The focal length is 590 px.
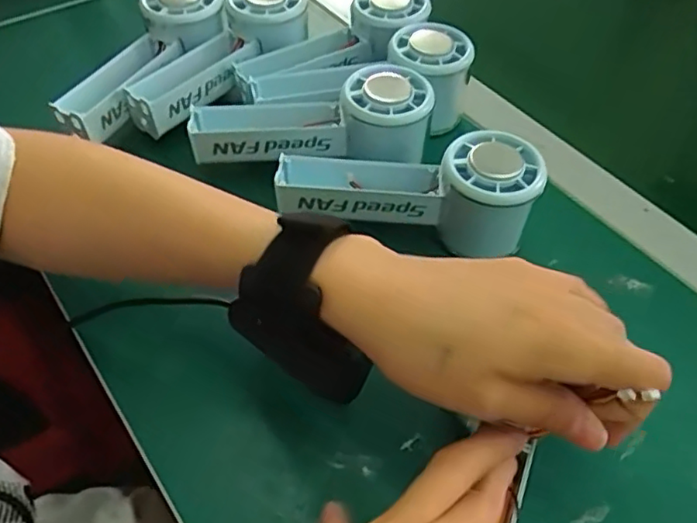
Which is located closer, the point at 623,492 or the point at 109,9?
the point at 623,492

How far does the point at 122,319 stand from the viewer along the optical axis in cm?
32.4

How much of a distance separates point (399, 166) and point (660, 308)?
17.2 cm

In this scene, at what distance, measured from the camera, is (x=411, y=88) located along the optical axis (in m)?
0.366

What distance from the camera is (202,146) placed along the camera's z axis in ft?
1.219

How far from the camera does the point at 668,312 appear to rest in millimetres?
328

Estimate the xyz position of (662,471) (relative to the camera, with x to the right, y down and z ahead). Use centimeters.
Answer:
(15.2, 10.2, 27.8)

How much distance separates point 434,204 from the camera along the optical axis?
0.335 m

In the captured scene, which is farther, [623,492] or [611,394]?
[623,492]

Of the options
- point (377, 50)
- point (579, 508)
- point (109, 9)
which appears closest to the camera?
point (579, 508)

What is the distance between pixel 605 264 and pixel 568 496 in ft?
0.495

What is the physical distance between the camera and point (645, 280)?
34.3 cm

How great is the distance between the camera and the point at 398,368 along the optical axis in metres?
0.223

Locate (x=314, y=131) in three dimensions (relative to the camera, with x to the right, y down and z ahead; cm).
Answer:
(-2.1, -8.2, 37.4)

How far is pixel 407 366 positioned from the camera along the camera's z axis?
22.1 cm

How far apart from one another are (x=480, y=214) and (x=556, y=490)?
0.480 ft

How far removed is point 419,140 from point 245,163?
11.4 cm

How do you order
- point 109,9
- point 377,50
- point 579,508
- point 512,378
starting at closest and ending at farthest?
point 512,378 < point 579,508 < point 377,50 < point 109,9

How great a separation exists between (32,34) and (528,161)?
1.530 ft

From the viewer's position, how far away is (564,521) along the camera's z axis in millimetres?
264

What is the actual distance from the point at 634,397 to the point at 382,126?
216mm

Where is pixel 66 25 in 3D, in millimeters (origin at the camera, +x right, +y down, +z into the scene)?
(-248, -208, 540)

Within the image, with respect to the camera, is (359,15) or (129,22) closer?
(359,15)
